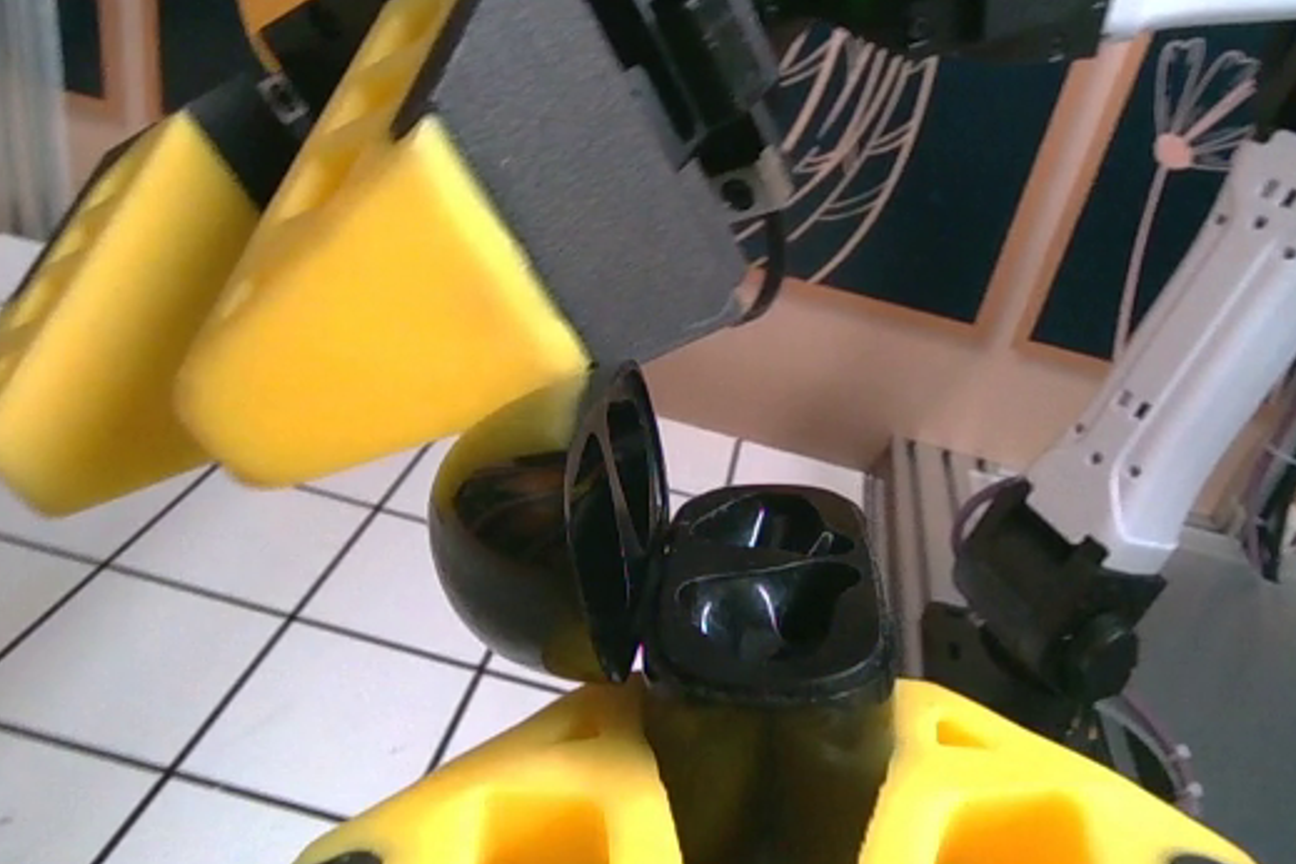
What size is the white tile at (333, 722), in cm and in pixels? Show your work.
True size ~ 9.4 cm
Edges: (239, 695), (433, 751)
Size in the image = sqrt((433 - 239)**2 + (751 - 695)**2) = 202 px
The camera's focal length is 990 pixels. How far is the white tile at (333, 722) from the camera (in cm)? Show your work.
Distance from the camera = focal length * true size / size in the image = 990 * 9.4 / 202 = 46.1 cm
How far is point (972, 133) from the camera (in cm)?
70.6
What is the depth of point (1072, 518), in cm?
44.8
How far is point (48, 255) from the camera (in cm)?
15.1
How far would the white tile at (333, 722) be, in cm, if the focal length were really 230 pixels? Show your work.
Distance from the camera = focal length * true size / size in the image = 230 * 9.4 / 202 = 10.7 cm
